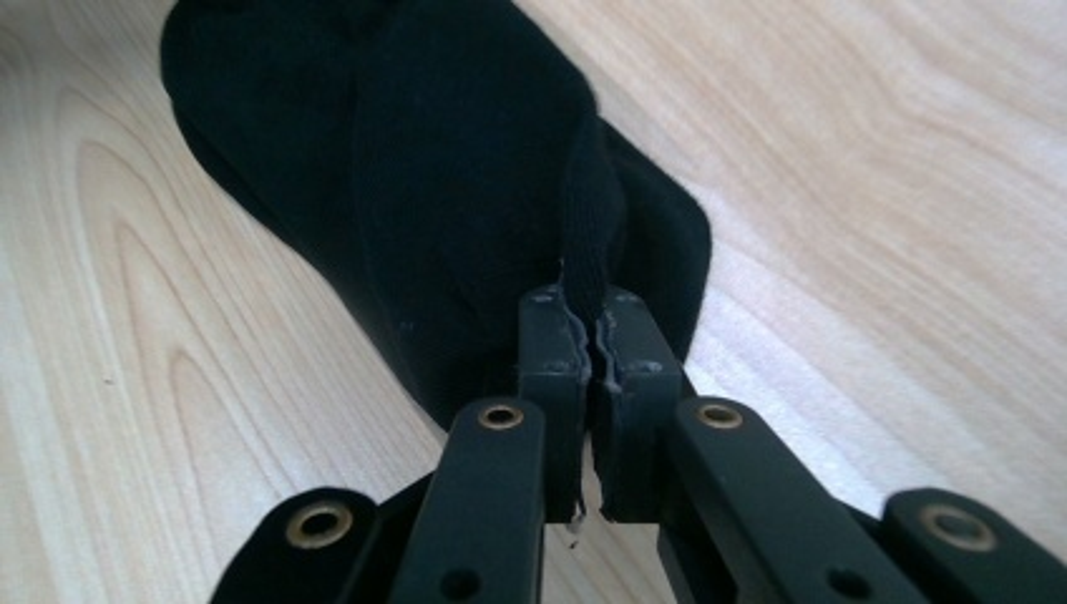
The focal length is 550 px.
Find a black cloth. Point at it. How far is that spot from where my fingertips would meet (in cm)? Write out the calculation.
Where the fingertips would meet: pixel (575, 333), depth ≈ 11.2 cm
Black cloth: pixel (391, 122), depth ≈ 14.0 cm
Ahead = object depth - fingertip depth = 14.0 - 11.2 = 2.8 cm
Right of the fingertips ≈ -4.5 cm
Down from the fingertips ≈ -5.3 cm
Distance = √(ahead² + right² + down²) = √(2.8² + (-4.5)² + (-5.3)²) = 7.5 cm
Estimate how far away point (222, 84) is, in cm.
16.7
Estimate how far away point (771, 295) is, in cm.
11.9
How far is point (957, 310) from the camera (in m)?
0.111
